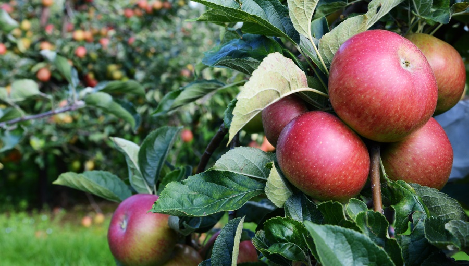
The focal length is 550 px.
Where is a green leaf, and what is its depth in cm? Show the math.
Position in the image: (207, 194)
Opposite edges: (153, 205), (263, 184)
Size in pixels = √((263 − 153)² + (205 − 184)²) = 112 px
True size ≈ 8.1 cm
Distance = focal length × true size / size in pixels = 550 × 8.1 / 112 = 39.8 cm
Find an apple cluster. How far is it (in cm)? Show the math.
Position in the image: (371, 112)
Opposite edges: (282, 170), (462, 61)
Size in pixels = √((462 − 282)² + (170 − 61)²) = 210 px
True size ≈ 13.8 cm
Distance = focal length × true size / size in pixels = 550 × 13.8 / 210 = 36.1 cm
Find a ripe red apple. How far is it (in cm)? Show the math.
Position in the image: (382, 86)
Opposite edges: (346, 41), (416, 130)
Size in pixels = √((416 − 346)² + (130 − 41)²) = 113 px
True size ≈ 7.2 cm
Distance = focal length × true size / size in pixels = 550 × 7.2 / 113 = 35.0 cm
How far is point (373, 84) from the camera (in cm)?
34.9
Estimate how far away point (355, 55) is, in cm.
35.5
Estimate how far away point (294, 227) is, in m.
0.36
